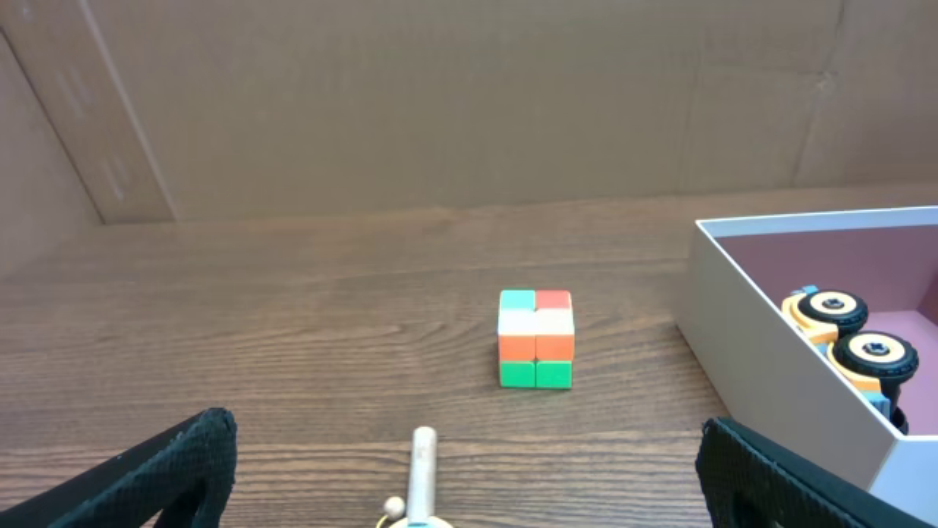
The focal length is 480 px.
* **lateral correction for the colour cube:** Right: 43 millimeters.
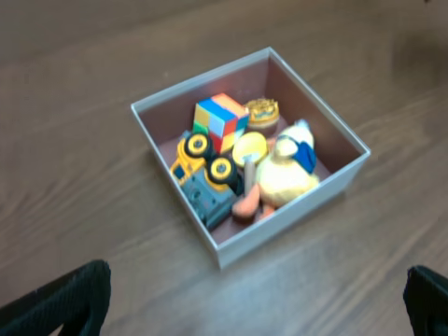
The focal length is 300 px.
* **lateral correction for the colour cube:** Left: 46 millimeters.
